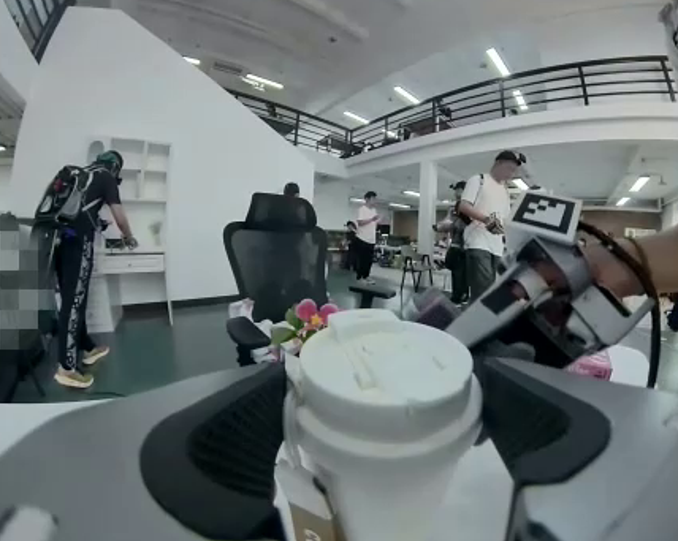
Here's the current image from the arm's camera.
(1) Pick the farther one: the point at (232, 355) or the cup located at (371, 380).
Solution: The point at (232, 355).
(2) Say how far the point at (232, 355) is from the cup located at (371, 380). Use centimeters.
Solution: 214.1 cm.
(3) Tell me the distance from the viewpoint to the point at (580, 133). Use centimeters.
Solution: 177.3 cm.
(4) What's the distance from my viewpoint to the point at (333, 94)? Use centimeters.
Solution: 609.0 cm.
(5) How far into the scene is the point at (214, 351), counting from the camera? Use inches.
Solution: 75.4 in.
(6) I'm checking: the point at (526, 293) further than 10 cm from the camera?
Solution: Yes.
